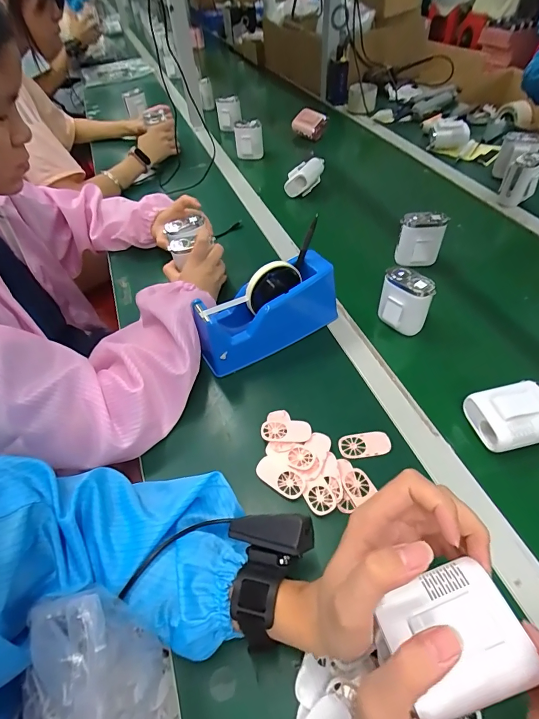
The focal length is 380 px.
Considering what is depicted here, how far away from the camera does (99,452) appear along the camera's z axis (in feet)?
1.37

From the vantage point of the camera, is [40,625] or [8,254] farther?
[8,254]

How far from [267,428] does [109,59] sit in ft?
7.93

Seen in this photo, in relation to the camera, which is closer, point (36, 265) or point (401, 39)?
point (36, 265)

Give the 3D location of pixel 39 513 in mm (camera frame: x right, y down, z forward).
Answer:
(-189, 126, 314)

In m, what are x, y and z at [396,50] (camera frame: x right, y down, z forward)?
(0.428, -1.039, 1.269)

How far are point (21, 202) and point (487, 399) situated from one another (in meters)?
0.79

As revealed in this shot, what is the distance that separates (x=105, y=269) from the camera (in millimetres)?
1007

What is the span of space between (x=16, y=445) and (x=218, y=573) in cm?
26.1

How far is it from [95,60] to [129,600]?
2.72 meters

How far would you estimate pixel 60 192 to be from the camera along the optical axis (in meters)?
0.76

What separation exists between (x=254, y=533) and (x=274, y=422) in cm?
15.4

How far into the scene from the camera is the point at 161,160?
1.02 m

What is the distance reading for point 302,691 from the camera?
0.31m

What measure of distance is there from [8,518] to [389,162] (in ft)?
5.31

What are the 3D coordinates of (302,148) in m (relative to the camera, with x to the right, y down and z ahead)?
(0.091, -0.588, 1.052)

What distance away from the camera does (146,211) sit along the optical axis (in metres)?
0.69

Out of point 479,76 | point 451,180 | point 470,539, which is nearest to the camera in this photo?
point 470,539

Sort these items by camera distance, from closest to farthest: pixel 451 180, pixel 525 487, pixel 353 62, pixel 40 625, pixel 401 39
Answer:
1. pixel 40 625
2. pixel 525 487
3. pixel 451 180
4. pixel 353 62
5. pixel 401 39

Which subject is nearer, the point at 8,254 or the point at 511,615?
the point at 511,615

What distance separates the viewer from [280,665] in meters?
0.32

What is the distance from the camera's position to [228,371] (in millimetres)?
522

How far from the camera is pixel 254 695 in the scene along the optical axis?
1.029 feet
